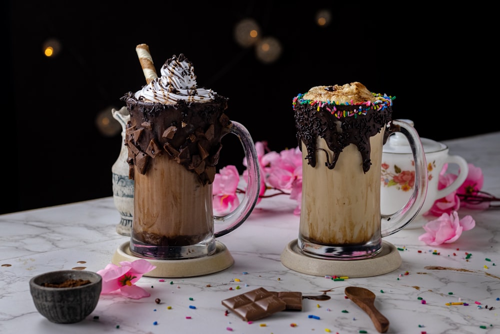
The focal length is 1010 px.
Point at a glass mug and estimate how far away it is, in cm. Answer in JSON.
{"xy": [181, 179], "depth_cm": 93.5}
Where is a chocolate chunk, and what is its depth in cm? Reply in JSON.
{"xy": [255, 304], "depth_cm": 85.8}
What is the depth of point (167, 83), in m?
0.932
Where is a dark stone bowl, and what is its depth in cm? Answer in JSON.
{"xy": [66, 296], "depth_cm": 81.3}
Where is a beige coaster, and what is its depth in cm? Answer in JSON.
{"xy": [181, 265], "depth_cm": 93.8}
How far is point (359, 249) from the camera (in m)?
0.957
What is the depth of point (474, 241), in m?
1.076
